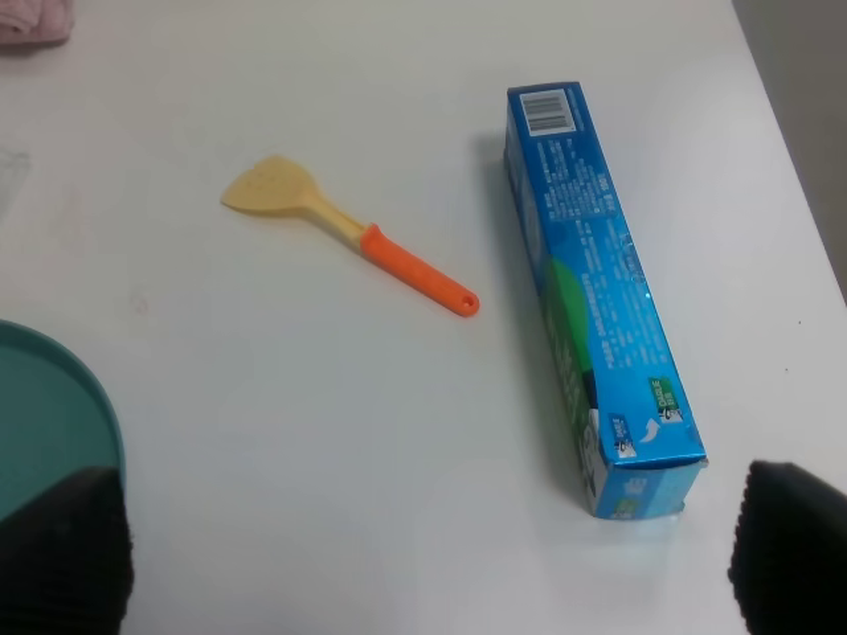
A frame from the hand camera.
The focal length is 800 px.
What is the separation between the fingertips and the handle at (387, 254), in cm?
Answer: 33.8 centimetres.
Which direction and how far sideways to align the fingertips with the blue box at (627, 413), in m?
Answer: Right 0.089 metres.
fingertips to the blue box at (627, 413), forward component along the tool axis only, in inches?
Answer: 7.8 inches.
